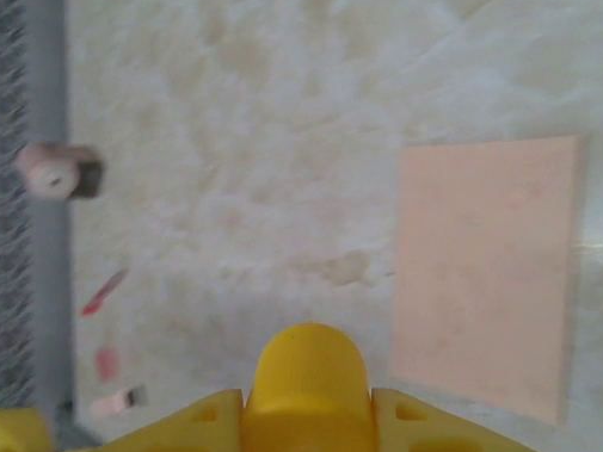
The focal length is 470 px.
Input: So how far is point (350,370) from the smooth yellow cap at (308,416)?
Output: about 1.4 cm
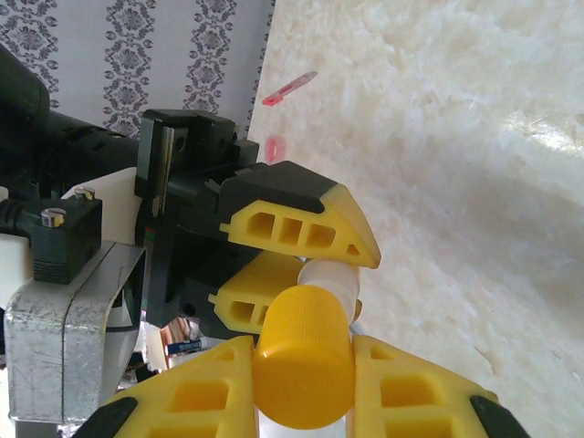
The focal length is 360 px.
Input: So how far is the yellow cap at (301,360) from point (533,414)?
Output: about 29.0 cm
